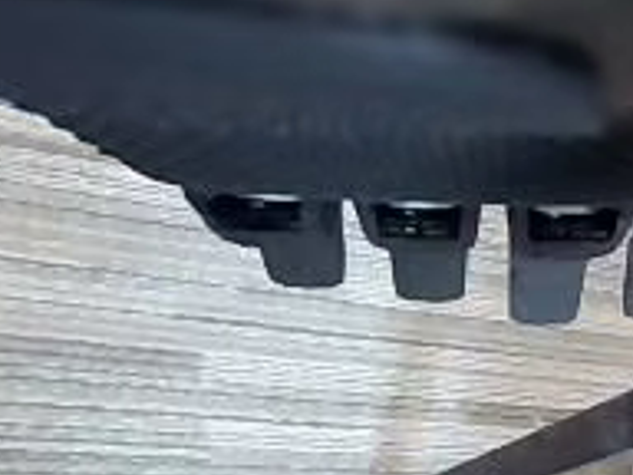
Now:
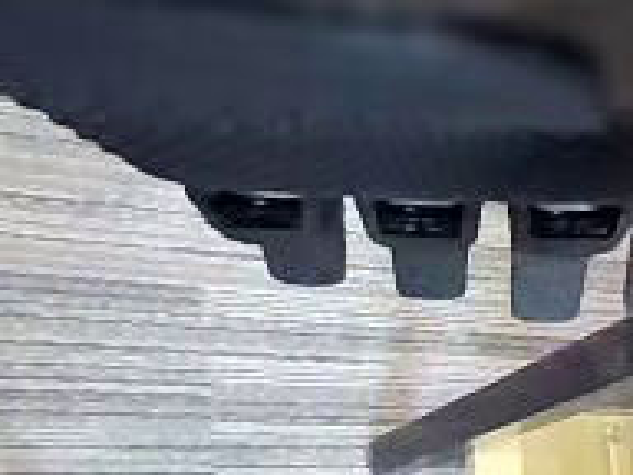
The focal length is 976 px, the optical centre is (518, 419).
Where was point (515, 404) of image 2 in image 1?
[509, 474]
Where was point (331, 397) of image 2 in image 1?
[325, 462]
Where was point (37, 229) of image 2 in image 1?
[44, 293]
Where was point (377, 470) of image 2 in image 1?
out of view
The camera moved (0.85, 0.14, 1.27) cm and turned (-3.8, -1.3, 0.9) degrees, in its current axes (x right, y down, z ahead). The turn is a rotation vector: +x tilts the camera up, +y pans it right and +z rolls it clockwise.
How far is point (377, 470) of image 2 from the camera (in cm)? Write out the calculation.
Same point in image 1: out of view, so can't triangulate
Estimated depth ≈ 60.9 cm
